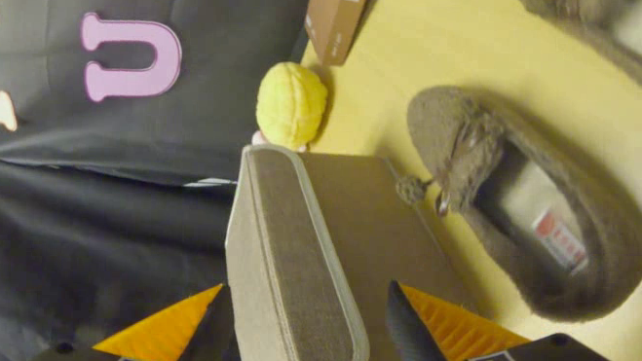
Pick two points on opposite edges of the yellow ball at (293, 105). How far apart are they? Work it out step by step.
True size ≈ 13.3 cm
Edge pixels: (257, 99), (327, 112)
Size in pixels = √((327 - 257)² + (112 - 99)²) = 71 px
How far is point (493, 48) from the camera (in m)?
0.245
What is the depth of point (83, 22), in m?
0.669
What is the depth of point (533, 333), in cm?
17.8
